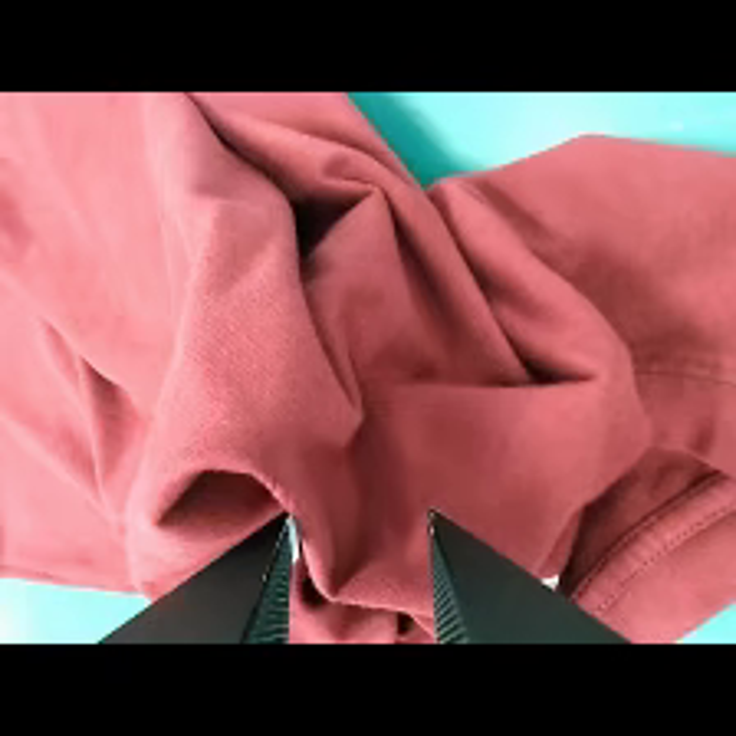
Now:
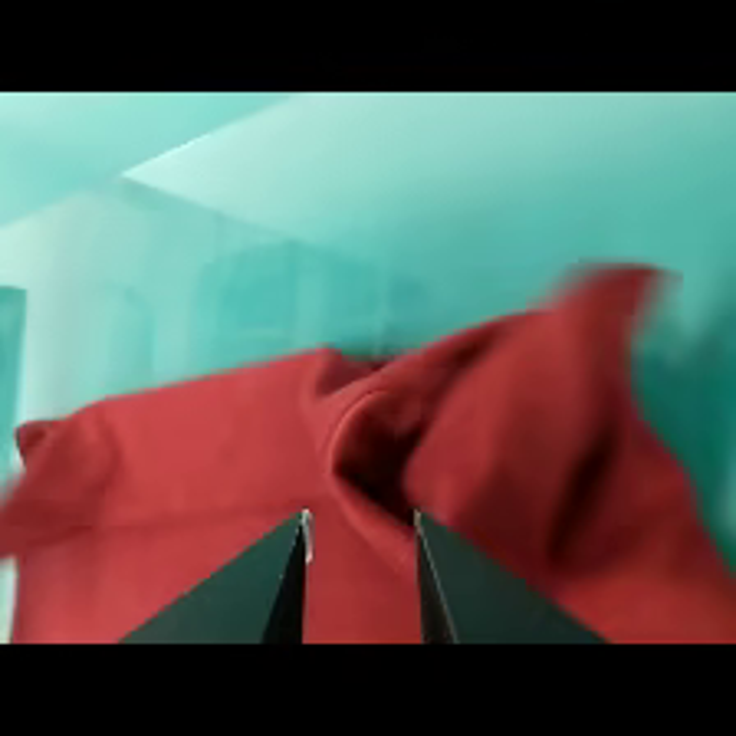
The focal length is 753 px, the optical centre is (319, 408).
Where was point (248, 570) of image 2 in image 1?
on the gripper
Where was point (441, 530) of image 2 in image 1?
on the gripper
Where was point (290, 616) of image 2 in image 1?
on the gripper
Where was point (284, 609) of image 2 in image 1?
on the gripper
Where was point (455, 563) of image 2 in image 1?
on the gripper
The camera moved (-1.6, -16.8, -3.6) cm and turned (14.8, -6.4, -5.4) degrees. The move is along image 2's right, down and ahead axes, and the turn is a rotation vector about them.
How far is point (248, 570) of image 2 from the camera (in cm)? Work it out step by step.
Same point in image 1: it moves with the camera, so can't triangulate
Depth ≈ 13.1 cm
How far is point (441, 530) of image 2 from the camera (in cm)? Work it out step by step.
Same point in image 1: it moves with the camera, so can't triangulate
Depth ≈ 14.8 cm
